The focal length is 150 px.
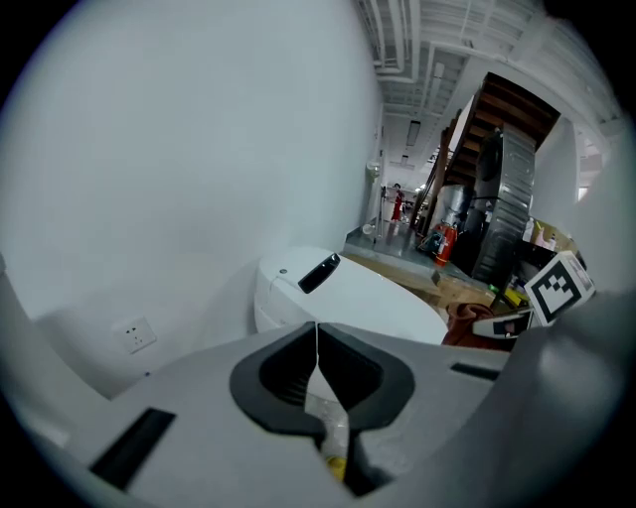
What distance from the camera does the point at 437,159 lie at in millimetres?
2423

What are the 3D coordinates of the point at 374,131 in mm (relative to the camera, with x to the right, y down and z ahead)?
(742, -1601, 1599)

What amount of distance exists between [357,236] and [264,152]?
1.593 meters

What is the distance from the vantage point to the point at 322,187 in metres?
0.795

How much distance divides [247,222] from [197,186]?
0.594ft

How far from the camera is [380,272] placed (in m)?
1.252

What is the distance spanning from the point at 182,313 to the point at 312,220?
2.247 ft

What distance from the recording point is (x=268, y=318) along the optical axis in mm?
418

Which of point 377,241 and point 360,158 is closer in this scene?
point 360,158

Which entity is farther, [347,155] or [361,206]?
[361,206]

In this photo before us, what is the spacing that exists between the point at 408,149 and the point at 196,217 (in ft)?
15.678

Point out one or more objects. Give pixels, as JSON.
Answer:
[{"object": "bare white wall", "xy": [179, 150]}]

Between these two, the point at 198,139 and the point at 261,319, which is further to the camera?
the point at 261,319

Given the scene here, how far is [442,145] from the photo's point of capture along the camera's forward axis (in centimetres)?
215.4

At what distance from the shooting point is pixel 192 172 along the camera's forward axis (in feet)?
0.782

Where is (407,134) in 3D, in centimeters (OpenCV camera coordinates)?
(202.9, -267.0, 256.7)

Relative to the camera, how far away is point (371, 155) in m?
1.743

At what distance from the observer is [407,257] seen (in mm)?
1480
